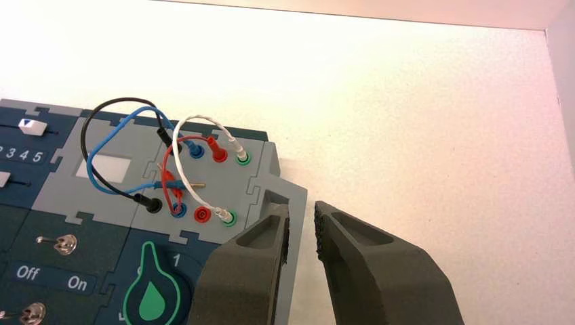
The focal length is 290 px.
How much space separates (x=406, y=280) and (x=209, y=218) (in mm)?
203

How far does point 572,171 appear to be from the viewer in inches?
13.38

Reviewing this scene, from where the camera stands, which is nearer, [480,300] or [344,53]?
[480,300]

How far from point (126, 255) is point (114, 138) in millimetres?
118

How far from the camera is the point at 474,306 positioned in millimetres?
290

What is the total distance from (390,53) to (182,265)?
386mm

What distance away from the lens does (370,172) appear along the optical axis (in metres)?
0.350

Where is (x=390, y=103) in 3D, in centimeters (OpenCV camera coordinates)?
(14.0, -7.7, 38.6)

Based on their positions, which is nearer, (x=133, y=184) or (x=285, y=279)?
(x=285, y=279)

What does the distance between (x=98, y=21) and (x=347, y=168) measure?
0.473 meters

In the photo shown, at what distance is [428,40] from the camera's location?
42.4 cm

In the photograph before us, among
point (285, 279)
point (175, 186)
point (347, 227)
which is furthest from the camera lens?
point (175, 186)

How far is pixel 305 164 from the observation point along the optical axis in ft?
1.176

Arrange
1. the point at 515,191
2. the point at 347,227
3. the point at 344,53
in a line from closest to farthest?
1. the point at 347,227
2. the point at 515,191
3. the point at 344,53

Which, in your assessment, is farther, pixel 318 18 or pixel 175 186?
pixel 318 18

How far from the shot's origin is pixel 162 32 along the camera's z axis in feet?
1.505

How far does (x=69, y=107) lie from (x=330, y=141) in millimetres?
296

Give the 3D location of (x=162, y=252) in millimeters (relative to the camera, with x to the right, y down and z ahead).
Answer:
(-102, 75, 236)

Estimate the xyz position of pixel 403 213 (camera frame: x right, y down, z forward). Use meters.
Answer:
(0.134, 0.061, 0.329)

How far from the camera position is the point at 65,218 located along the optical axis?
0.256 meters

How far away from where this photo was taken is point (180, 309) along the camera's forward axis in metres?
0.206

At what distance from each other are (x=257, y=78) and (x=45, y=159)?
0.263 m

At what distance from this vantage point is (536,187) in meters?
0.334
